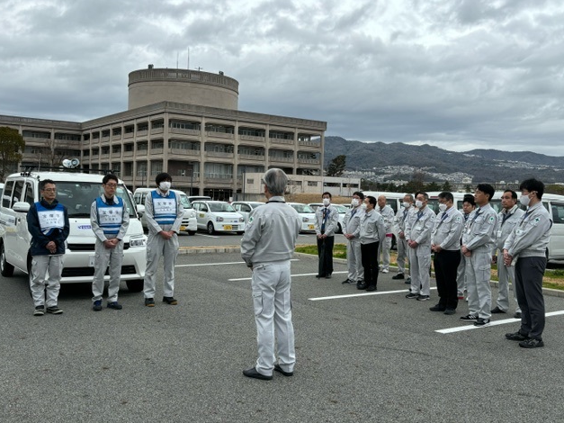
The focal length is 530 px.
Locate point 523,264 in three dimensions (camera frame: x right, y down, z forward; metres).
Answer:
(3.03, 0.66, 6.57)

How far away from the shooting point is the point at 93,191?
30.9 ft

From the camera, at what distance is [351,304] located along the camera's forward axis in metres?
8.84

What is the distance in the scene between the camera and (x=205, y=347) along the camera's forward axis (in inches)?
232

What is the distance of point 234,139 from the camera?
254 ft

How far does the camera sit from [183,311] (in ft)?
25.5

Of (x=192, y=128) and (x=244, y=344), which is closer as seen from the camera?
(x=244, y=344)

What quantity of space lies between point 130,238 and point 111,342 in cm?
308

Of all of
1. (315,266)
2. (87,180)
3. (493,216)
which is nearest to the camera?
(493,216)

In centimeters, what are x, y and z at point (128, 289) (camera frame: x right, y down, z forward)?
(-280, 142, 957)

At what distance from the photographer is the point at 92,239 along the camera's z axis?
8.41 metres

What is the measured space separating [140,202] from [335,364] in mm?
21909

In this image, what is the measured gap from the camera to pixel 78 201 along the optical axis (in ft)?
30.0

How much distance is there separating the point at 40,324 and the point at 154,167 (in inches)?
2740

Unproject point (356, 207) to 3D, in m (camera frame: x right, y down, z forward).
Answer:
(1.62, -0.09, 11.36)

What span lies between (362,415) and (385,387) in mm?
722

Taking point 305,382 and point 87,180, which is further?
point 87,180

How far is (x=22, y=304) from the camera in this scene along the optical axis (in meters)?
7.94

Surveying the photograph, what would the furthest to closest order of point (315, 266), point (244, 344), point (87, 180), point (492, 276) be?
point (315, 266) > point (492, 276) > point (87, 180) > point (244, 344)

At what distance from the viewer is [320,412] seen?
414 centimetres

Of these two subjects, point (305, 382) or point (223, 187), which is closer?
point (305, 382)

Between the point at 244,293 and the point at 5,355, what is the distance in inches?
179

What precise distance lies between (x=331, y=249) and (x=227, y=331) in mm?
5594
